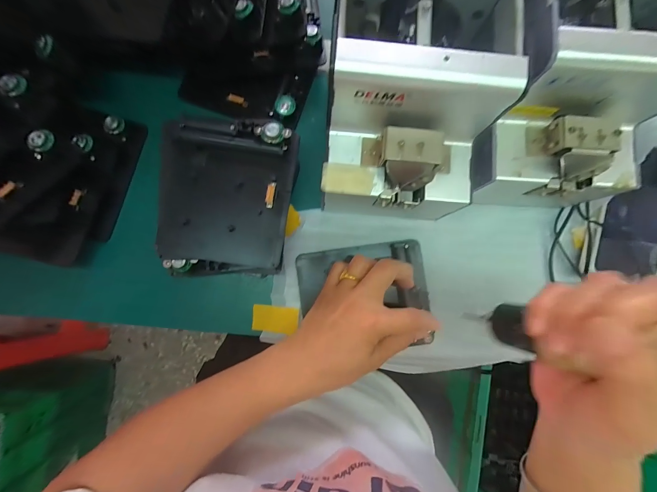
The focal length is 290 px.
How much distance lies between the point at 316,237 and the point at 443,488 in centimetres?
26.0

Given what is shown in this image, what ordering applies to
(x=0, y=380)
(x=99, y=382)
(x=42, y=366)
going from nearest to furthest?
1. (x=0, y=380)
2. (x=42, y=366)
3. (x=99, y=382)

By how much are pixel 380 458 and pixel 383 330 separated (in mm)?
124

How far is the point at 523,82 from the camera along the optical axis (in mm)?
181

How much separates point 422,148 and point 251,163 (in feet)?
0.481

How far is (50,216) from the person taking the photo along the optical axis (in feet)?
0.887

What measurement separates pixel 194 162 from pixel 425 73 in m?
0.200

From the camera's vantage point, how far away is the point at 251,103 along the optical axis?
12.38 inches

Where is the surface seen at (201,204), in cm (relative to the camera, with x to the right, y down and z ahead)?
(-11.5, -3.8, 26.2)

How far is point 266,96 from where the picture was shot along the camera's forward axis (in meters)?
0.312

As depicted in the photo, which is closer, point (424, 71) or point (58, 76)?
point (424, 71)

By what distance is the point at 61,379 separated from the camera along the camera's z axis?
88.4 cm

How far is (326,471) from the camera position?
252 millimetres

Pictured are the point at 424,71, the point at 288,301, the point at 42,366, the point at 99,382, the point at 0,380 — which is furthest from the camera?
the point at 99,382

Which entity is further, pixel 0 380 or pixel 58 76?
pixel 0 380

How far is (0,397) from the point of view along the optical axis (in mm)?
776

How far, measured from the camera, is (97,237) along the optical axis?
0.969 ft

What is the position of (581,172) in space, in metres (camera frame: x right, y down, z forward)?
(0.210, -0.062, 0.241)

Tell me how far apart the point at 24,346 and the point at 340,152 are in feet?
3.569

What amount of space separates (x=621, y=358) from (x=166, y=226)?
31.5 cm

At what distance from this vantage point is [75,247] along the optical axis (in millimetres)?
282

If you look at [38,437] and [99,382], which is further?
[99,382]

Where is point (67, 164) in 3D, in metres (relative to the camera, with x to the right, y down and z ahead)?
(-0.237, -0.074, 0.263)
